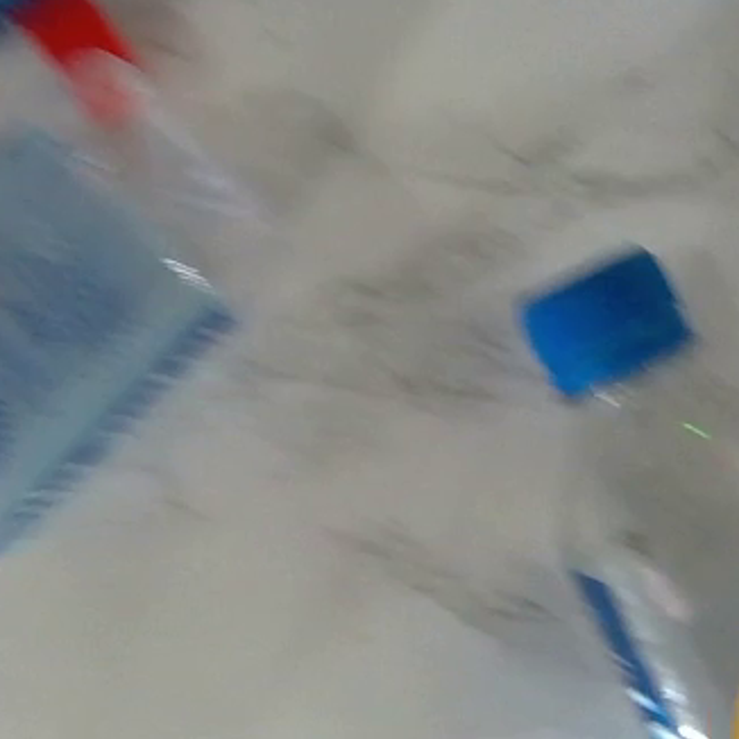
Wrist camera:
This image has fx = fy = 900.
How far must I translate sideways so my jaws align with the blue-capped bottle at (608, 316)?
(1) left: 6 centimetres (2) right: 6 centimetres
2
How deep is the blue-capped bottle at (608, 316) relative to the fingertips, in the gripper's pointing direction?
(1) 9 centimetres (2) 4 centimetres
1
